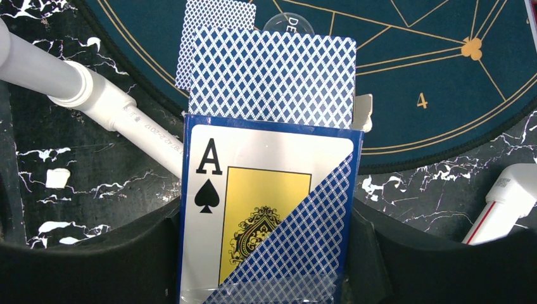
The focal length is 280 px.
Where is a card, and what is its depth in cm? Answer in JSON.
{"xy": [273, 76], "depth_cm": 10.2}
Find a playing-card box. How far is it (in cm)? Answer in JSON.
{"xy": [269, 171], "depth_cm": 10.1}
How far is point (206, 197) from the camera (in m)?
0.101
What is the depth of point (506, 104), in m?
0.279
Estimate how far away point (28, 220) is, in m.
0.238
